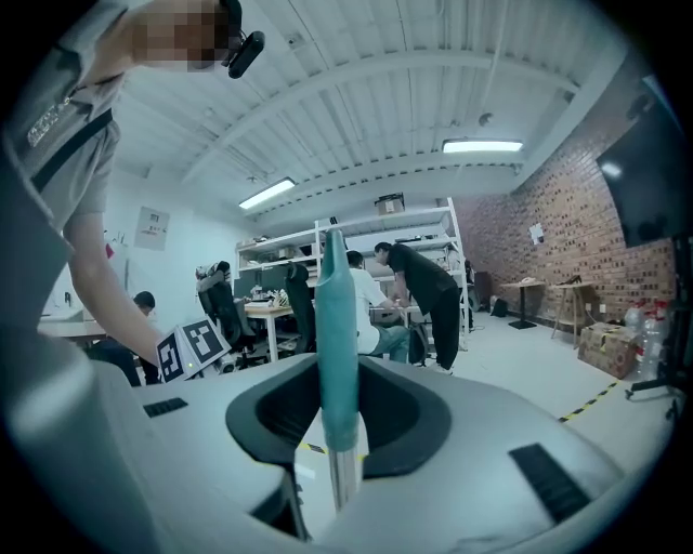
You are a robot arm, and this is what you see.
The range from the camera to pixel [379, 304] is 123.9 centimeters.
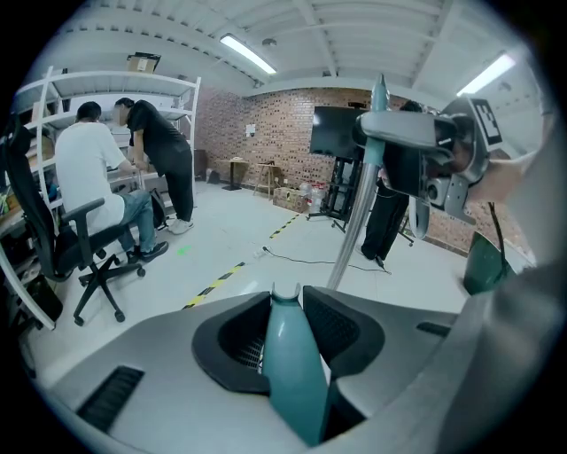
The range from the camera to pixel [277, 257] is 118.5 centimeters.
